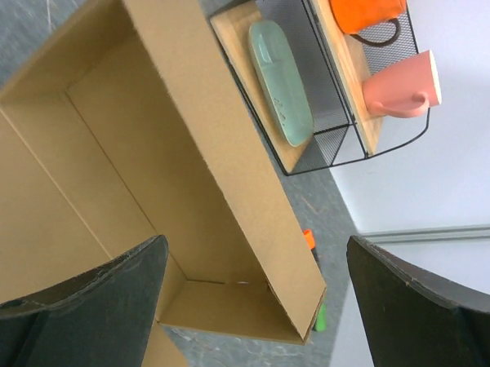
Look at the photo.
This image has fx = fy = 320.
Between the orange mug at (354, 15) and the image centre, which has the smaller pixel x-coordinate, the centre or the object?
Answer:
The centre
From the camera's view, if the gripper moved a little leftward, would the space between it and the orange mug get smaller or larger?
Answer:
Larger
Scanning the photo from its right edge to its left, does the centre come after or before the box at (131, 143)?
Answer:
Before
